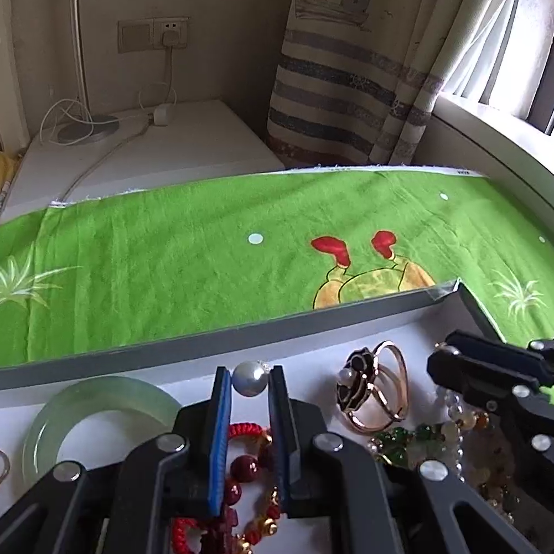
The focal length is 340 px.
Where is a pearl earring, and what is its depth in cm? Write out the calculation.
Location: (250, 376)
Opposite edges: (250, 361), (250, 397)
Apparent span = 397 - 361 = 36 px
True span ≈ 1.3 cm
Distance = focal length * true span / apparent span = 340 * 1.3 / 36 = 12.3 cm
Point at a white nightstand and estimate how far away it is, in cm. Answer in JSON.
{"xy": [152, 158], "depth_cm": 57.1}
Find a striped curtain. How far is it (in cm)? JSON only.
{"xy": [340, 80], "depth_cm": 54.3}
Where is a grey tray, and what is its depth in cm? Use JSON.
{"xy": [141, 357], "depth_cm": 13.5}
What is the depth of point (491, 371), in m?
0.111
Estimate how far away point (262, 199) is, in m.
0.257
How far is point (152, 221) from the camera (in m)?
0.228
